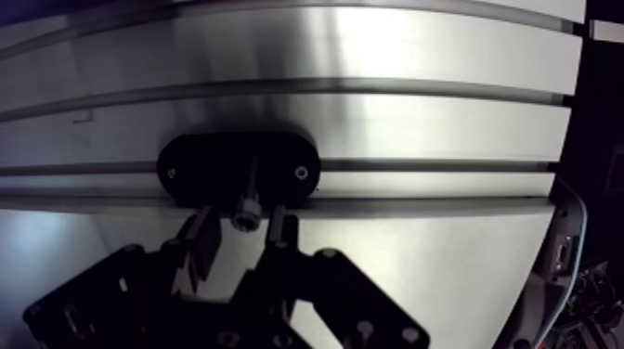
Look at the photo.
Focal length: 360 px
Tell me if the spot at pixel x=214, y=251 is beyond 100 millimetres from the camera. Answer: Yes
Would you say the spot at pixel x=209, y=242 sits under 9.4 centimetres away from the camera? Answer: No
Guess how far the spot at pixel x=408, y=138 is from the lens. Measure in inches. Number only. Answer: 8.2
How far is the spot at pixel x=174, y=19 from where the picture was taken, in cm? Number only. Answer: 17.8
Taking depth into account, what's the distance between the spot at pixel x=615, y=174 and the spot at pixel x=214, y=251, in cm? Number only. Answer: 186.5
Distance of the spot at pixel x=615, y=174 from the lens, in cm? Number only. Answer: 124.1
